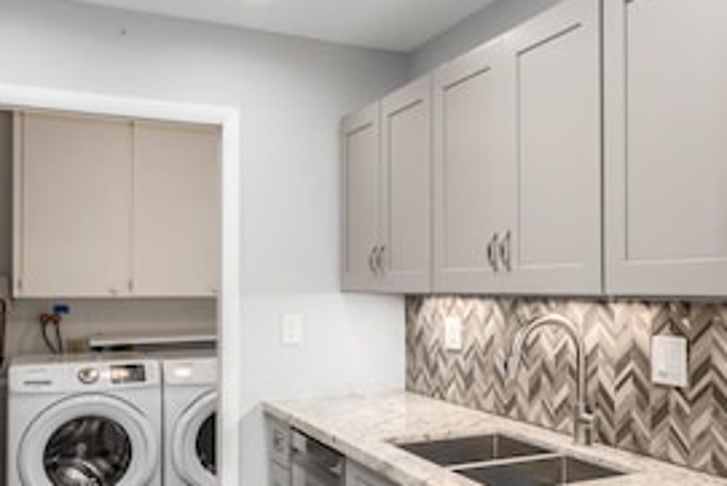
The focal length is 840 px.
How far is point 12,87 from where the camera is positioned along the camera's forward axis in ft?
10.5

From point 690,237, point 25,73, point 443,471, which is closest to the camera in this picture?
point 690,237

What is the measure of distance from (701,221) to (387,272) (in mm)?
1673

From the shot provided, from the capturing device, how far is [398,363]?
3.72 meters

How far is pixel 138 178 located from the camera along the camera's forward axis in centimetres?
500

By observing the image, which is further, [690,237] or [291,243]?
[291,243]

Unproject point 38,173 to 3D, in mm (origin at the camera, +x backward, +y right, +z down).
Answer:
(-4840, -1693, -367)

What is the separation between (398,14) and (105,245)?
2.41 meters

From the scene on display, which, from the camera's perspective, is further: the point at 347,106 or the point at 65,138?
the point at 65,138

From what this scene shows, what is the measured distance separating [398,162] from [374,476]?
3.93 feet

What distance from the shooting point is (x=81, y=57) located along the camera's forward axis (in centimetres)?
332

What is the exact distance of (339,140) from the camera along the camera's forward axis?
3.69 meters

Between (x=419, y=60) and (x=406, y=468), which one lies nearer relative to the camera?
(x=406, y=468)

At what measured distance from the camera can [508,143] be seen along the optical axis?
7.89 ft

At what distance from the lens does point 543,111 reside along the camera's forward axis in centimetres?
223

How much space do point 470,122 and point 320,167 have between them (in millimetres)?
1163

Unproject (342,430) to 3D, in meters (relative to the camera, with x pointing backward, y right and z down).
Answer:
(-2.74, -0.06, 0.61)

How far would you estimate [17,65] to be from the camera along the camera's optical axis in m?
3.24

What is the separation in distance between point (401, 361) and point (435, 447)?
1.05m

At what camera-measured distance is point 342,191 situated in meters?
3.66

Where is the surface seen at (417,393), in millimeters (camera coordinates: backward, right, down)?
(-3604, 241, 644)

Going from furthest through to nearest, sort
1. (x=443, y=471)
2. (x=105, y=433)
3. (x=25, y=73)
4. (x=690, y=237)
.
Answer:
(x=105, y=433) → (x=25, y=73) → (x=443, y=471) → (x=690, y=237)

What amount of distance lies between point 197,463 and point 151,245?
1249 millimetres
